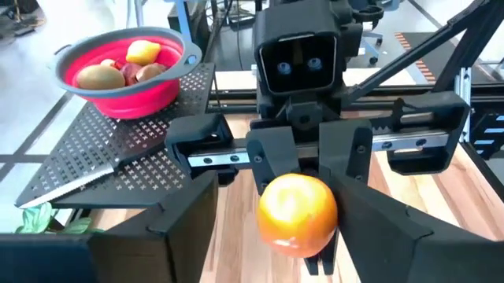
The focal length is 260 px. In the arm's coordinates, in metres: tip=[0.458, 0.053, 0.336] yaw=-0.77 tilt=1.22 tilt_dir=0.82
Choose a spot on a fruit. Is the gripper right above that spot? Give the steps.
Fruit: pixel (298, 214)
Spot straight below the gripper: (277, 188)
Offset right in the picture ≈ 0.007 m
Offset up in the picture ≈ -0.020 m
Picture right, in the arm's axes = (cos(yaw), sin(yaw)) = (cos(-0.77), sin(-0.77)) = (0.718, -0.696)
Picture up, in the arm's axes = (-sin(yaw), cos(yaw)) = (0.696, 0.718)
Move = offset right × picture right + offset up × picture up = 0.007 × (0.718, -0.696) + (-0.020) × (0.696, 0.718) = (-0.009, -0.019) m
Goal = tip + move = (0.458, 0.053) + (-0.009, -0.019) = (0.449, 0.034) m
Length of the move = √((-0.009)² + (-0.019)²) = 0.021 m
Lined up (within 0.02 m)? 0.021 ≥ 0.02, so no
